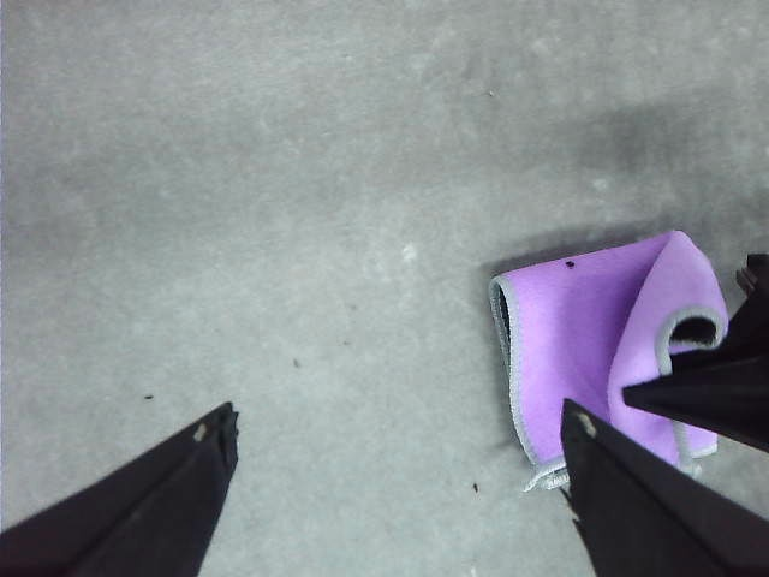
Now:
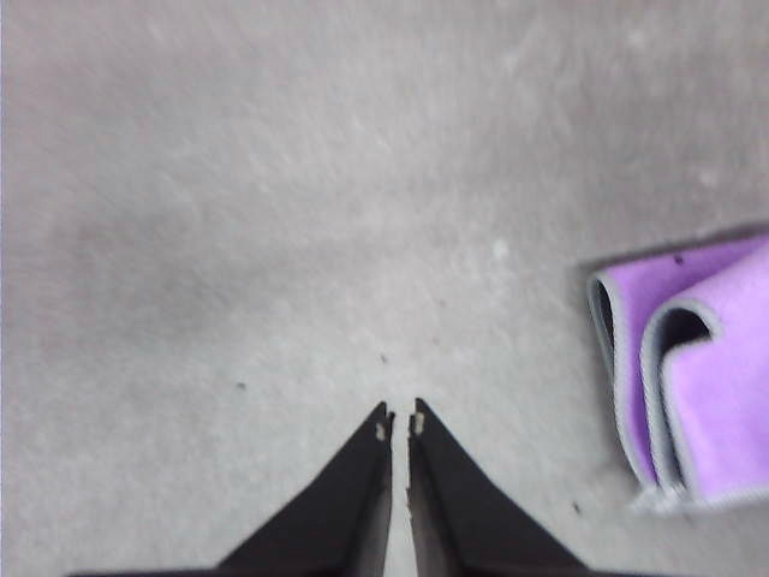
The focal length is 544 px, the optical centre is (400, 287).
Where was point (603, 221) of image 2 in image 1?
[505, 226]
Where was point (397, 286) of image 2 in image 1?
[308, 292]
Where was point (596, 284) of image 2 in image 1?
[496, 286]
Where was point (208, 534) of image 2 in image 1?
hidden
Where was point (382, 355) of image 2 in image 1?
[295, 360]
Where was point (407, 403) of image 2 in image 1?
[321, 405]
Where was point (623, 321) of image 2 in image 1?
[518, 322]
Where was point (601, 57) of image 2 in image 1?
[506, 63]
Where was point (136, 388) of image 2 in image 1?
[36, 405]
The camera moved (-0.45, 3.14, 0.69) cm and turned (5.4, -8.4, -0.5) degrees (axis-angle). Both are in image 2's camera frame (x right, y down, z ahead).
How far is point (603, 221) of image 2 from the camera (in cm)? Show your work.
Match in image 1: (505, 226)
Lens distortion: small
With the camera's turn undone = (505, 226) rotated by (-5.4, 8.4, 0.5) degrees = (590, 278)
Parallax in y = 278 - 221 = 57 px
Pixels from centre = 278 - 287 = -9 px
Depth = (focal length * move down - pixels from centre * move ahead) / parallax = (544 * 3.14 - (-9) * 0.69) / 57 = (1708.16 - (-6.21)) / 57 = 1714.37 / 57 = 30.1 cm
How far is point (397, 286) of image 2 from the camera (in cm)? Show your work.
Match in image 1: (308, 292)
Lens distortion: small
With the camera's turn undone = (308, 292) rotated by (-5.4, 8.4, 0.5) degrees = (388, 343)
Parallax in y = 343 - 286 = 57 px
Pixels from centre = 343 - 287 = 56 px
Depth = (focal length * move down - pixels from centre * move ahead) / parallax = (544 * 3.14 - 56 * 0.69) / 57 = (1708.16 - 38.64) / 57 = 1669.52 / 57 = 29.3 cm
